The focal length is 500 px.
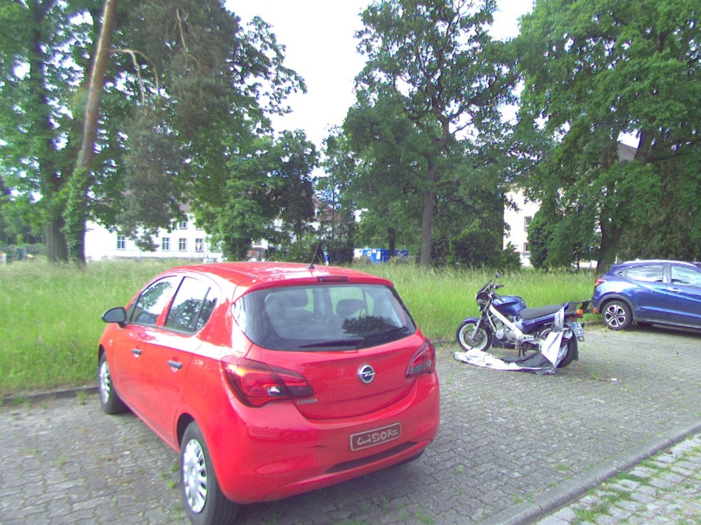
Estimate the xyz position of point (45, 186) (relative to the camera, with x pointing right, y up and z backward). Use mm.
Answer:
(-14597, 3536, -25365)

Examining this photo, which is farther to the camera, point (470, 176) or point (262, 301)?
point (470, 176)

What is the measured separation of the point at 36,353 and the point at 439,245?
3393cm

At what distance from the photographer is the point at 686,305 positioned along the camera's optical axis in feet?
32.0

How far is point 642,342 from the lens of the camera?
9.12 meters

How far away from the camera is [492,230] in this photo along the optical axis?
35.3 m

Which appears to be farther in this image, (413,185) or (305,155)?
(305,155)

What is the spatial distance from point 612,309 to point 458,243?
2529 centimetres

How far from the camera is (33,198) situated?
23.7 m

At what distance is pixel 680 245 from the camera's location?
42446 millimetres

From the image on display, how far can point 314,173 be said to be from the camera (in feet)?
180

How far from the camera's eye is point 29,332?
6.53m

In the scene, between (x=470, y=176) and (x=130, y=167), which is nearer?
(x=130, y=167)

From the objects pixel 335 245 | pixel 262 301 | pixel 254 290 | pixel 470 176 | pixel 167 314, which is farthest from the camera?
pixel 335 245

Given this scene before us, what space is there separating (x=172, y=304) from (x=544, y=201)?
34.7m

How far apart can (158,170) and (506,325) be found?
17.2 meters

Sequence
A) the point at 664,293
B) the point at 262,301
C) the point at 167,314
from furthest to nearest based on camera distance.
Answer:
1. the point at 664,293
2. the point at 167,314
3. the point at 262,301

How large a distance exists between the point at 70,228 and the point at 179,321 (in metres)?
21.7

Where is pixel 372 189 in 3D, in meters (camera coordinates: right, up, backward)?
(1.34, 4.05, -28.88)

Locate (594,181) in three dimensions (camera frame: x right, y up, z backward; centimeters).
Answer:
(1434, 460, -2846)

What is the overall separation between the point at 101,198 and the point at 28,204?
334cm

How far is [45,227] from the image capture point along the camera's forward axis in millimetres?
25858

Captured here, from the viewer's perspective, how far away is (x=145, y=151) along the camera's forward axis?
1939 centimetres
